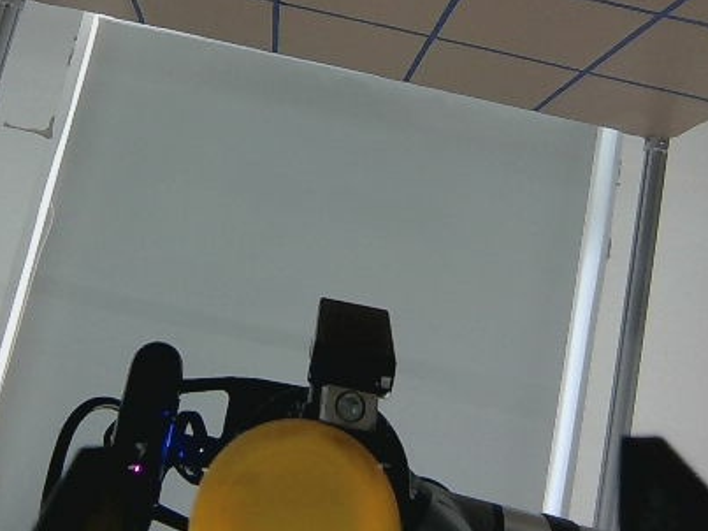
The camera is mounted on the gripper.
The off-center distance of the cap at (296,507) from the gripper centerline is 0.016 meters left.
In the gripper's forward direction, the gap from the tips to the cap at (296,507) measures 0.135 meters.
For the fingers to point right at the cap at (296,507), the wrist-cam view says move down.
